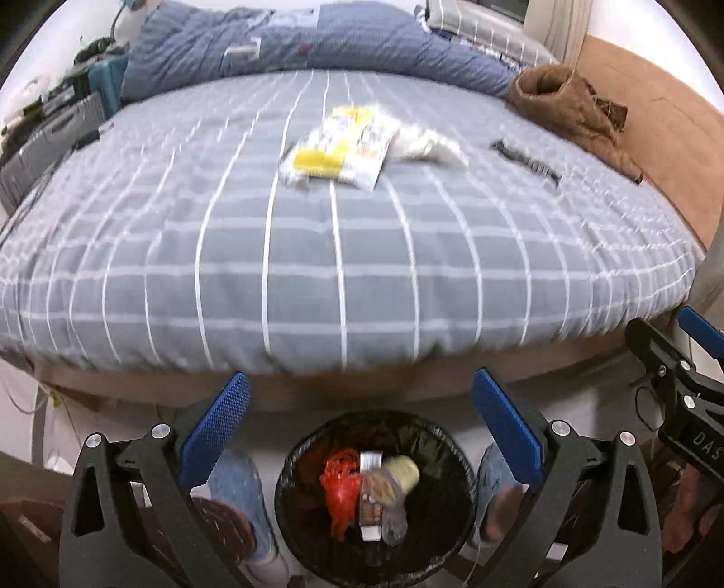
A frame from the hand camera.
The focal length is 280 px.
Locate a yellow wrapper and estimate the distance from the camera (meters). (338, 145), 0.226 m
In terms of distance to the camera, which is greater: the bin or pixel (395, 161)? Tell me briefly. Looking at the bin and pixel (395, 161), the one further back is the bin.
Please give distance of pixel (580, 231) from pixel (240, 181). Use meters. Tell me briefly. A string stretched from pixel (580, 231) to pixel (240, 181) would measure 0.356 m.
Which one's further back, pixel (331, 283) or pixel (465, 171)? Tell me briefly. Of pixel (331, 283) and pixel (465, 171), the more distant from the viewpoint is pixel (465, 171).
